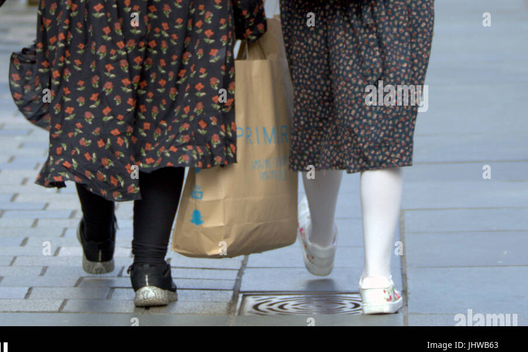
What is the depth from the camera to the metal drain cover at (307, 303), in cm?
413.7
